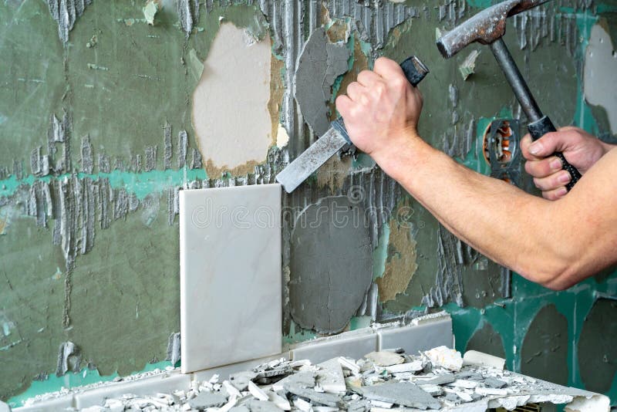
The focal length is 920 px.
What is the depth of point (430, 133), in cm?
131.5
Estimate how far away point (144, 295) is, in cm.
107.8
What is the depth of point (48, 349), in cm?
102.7
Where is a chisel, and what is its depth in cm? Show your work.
Location: (336, 137)
Edge pixels: (282, 185), (421, 62)
Size in pixels = sqrt((421 - 282)^2 + (185 - 62)^2) = 186 px
Real size ≈ 23.0 cm
Distance from the camera = focal length * real size / size in pixels = 920 * 23.0 / 186 = 113.8 cm
